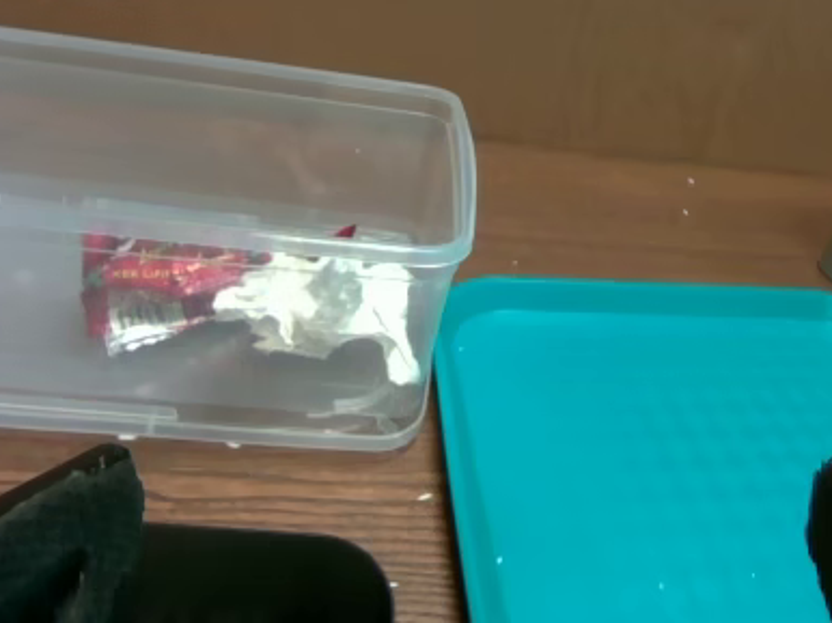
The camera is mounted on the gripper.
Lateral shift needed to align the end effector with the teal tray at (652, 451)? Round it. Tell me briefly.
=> It comes to 8 cm right.
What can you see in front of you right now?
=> I see a clear plastic container with crumpled red and silver wrappers inside, next to a teal tray on a brown wood-grain surface.
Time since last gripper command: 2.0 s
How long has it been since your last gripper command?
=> 2.0 seconds
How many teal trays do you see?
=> One teal tray.
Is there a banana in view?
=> No, there is no banana in view.
